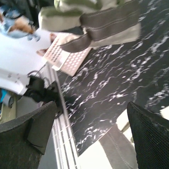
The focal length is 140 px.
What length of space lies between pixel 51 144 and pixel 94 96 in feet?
0.817

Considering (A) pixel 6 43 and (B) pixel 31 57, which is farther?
(B) pixel 31 57

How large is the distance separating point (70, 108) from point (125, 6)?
41.6 cm

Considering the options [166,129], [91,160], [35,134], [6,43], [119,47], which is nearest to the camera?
[166,129]

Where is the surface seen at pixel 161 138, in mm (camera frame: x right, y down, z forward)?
(42, 29, 71)

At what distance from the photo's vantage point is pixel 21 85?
0.510m

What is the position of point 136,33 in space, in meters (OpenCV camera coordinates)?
(0.100, -0.098, 0.259)

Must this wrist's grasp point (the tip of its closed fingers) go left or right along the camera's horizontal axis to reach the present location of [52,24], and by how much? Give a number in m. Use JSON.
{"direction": "left", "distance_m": 0.053}

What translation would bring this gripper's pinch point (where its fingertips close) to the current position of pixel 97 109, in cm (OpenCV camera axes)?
(3.4, 6.3, 31.1)

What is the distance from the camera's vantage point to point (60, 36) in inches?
28.63

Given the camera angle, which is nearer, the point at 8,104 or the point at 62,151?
the point at 62,151

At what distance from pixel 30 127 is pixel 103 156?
0.337 metres

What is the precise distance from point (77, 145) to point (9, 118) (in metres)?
0.512

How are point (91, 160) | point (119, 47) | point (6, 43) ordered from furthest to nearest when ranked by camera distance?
1. point (6, 43)
2. point (119, 47)
3. point (91, 160)

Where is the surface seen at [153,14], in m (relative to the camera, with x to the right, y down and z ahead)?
(0.244, -0.246, 0.470)

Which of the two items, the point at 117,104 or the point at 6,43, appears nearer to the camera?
the point at 117,104

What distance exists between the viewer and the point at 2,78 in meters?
0.478

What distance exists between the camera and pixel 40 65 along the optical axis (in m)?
0.871

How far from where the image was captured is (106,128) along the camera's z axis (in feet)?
1.336

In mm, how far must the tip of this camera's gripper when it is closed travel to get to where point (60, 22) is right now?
137

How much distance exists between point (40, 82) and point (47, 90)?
0.166 ft

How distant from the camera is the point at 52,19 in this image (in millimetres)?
195

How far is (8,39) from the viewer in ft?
2.344

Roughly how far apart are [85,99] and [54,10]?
14.22 inches

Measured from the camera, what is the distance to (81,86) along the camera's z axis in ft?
1.838

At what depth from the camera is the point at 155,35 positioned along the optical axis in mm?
430

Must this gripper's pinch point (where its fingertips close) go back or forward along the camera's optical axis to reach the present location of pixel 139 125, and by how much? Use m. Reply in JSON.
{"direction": "back", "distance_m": 0.043}
